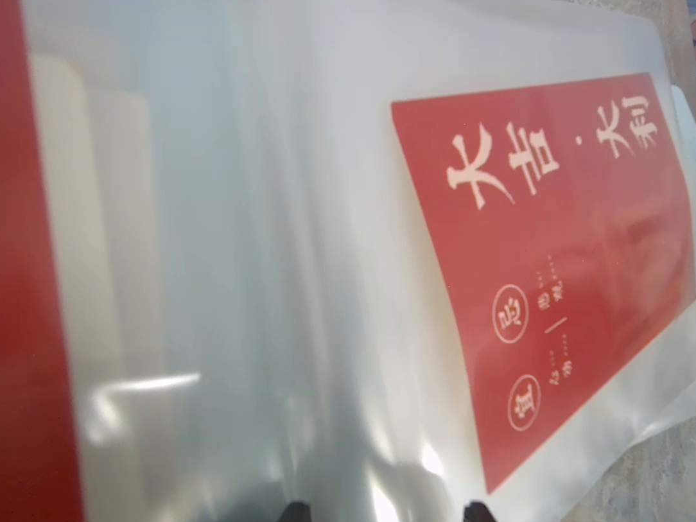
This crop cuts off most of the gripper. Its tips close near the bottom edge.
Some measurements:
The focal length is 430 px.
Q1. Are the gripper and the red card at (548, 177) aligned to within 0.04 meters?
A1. no

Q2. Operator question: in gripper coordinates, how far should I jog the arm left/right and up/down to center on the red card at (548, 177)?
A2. Go 51 millimeters to the right and 52 millimeters up.

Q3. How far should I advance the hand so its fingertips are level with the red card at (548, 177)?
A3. 72 millimeters from the fingertips.

